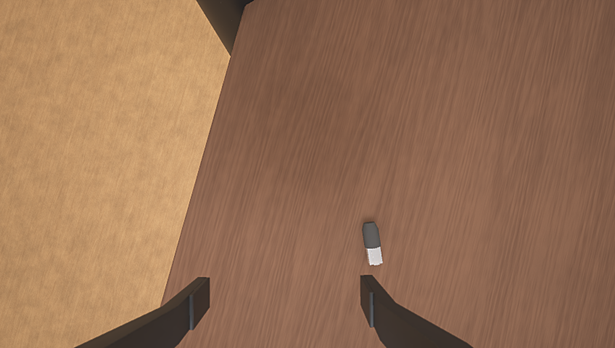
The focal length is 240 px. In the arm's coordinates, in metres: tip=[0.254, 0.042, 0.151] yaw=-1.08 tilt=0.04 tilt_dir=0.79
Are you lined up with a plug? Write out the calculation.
Plug: pixel (372, 243)
Going straight down, the gripper lands at: (296, 236)
Error right in the picture ≈ 0.068 m
Error up in the picture ≈ -0.004 m
Picture right, in the arm's axes = (cos(yaw), sin(yaw)) = (cos(-1.08), sin(-1.08)) = (0.471, -0.882)
Picture up, in the arm's axes = (-sin(yaw), cos(yaw)) = (0.882, 0.471)
Move = error right · picture right + error up · picture up = 0.068 · (0.471, -0.882) + (-0.004) · (0.882, 0.471) = (0.029, -0.062) m
New position = tip + move = (0.254, 0.042) + (0.029, -0.062) = (0.283, -0.020) m
Distance to move = √(0.029² + (-0.062)²) = 0.068 m
Lined up (within 0.02 m)? 0.068 ≥ 0.02, so no
